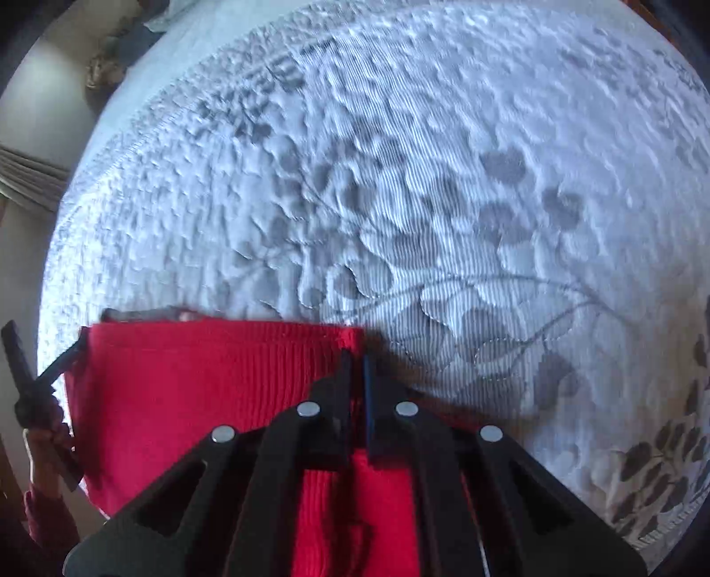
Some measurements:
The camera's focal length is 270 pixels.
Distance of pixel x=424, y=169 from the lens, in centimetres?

It's 13.7 centimetres away.

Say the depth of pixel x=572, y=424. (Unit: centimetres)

The depth is 8.3 centimetres.

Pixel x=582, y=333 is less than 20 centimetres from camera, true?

Yes.

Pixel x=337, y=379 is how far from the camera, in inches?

That's 3.9 inches.

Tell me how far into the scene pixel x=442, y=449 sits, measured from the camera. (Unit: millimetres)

Estimated at 59 millimetres.

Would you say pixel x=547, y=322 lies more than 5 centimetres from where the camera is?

Yes.

